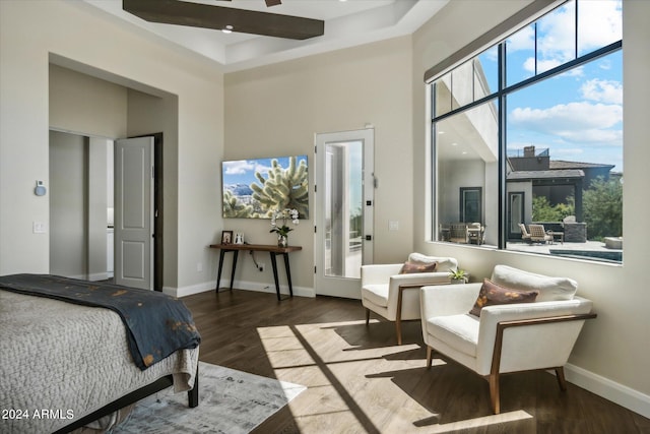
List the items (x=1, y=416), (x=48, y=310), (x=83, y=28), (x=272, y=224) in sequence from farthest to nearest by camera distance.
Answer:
1. (x=272, y=224)
2. (x=83, y=28)
3. (x=48, y=310)
4. (x=1, y=416)

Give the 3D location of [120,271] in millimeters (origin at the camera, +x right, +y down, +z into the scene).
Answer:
(-3165, 848, 5953)

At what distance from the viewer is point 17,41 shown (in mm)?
3766

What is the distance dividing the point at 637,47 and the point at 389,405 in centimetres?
272

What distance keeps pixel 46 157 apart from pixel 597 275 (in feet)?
16.5

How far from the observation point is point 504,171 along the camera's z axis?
142 inches

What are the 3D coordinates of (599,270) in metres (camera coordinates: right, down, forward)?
(1.86, 0.36, 2.61)

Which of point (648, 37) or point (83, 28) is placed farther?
point (83, 28)

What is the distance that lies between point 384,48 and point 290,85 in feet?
4.89

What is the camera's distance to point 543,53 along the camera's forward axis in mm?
3146

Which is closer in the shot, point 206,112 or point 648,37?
point 648,37

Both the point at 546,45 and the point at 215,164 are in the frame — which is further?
the point at 215,164

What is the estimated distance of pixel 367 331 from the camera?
12.9ft

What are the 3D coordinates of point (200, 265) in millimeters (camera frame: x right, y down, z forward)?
(-1924, 754, 5953)

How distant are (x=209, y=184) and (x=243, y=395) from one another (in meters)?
4.21

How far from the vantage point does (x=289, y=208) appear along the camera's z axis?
18.7ft

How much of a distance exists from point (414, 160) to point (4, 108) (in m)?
4.37

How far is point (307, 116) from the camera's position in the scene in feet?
18.5

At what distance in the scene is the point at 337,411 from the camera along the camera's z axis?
2.36 m

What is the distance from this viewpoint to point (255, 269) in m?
6.02

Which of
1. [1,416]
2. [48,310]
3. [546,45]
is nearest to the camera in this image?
[1,416]

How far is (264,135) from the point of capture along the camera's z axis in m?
5.98

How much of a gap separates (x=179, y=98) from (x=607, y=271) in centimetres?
543
